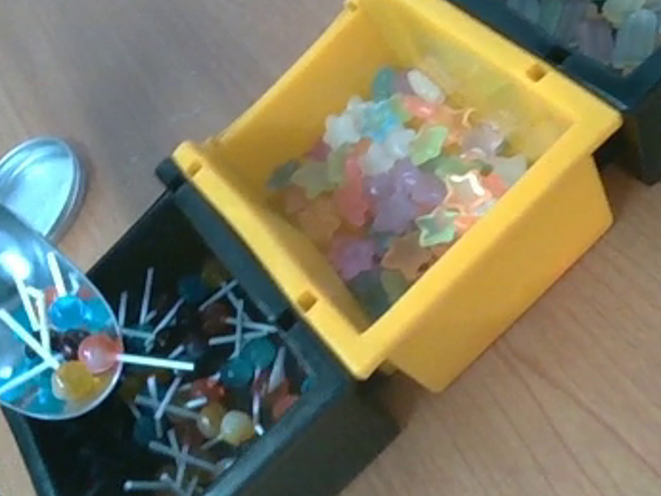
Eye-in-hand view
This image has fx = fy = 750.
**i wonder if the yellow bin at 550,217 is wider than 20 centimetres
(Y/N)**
N

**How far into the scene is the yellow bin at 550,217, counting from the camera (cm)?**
The depth is 26.6 centimetres.

